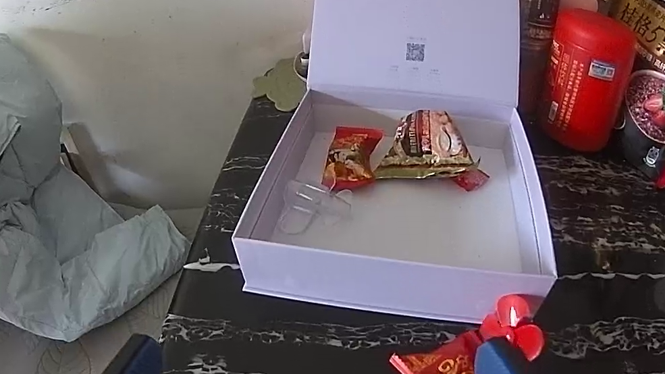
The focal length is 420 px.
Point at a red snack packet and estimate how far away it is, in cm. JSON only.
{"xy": [348, 152], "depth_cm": 39.3}
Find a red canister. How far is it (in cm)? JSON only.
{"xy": [587, 75], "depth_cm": 35.7}
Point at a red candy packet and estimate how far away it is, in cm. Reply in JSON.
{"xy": [435, 370], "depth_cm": 23.4}
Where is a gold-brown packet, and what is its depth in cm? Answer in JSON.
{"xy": [424, 146], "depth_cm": 37.7}
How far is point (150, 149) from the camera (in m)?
0.783
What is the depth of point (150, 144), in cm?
77.2
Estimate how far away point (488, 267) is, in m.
0.319
